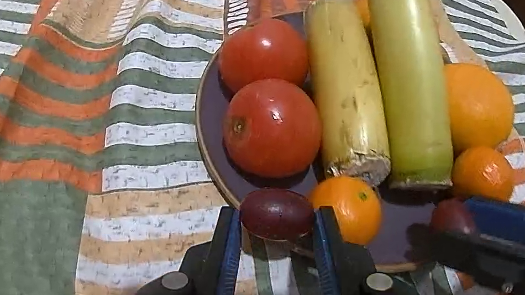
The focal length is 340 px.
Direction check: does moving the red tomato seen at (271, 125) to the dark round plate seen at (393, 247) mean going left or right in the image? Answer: right
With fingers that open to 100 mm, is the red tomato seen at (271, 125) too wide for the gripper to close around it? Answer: no
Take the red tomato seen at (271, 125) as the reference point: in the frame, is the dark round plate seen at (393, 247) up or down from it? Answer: down
